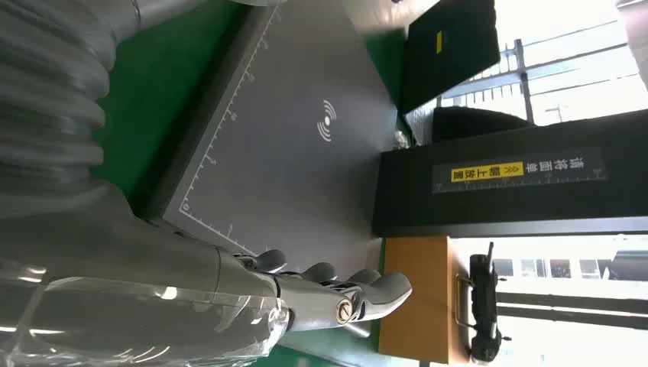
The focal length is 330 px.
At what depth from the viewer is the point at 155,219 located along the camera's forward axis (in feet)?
0.72

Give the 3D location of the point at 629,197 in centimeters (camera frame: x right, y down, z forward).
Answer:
(33.6, 1.1, 35.8)

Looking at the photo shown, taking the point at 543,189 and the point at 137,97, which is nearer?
the point at 137,97

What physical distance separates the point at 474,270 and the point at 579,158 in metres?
0.27

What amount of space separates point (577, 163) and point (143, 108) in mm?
476

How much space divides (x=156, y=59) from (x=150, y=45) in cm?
1.1

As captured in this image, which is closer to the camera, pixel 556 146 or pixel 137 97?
pixel 137 97

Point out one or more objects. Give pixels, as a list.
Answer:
- plate [290, 146]

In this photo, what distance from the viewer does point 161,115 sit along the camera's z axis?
26.2 cm

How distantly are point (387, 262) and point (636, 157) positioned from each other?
1.207 feet

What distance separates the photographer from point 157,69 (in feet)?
0.86

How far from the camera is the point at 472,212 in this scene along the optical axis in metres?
0.44

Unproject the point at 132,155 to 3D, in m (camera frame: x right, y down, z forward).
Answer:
(-0.139, -0.024, 0.239)

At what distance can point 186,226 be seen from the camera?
0.24 meters

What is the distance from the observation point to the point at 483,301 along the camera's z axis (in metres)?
0.56

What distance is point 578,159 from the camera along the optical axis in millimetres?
402

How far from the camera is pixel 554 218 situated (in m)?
0.39

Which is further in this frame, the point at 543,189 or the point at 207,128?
the point at 543,189
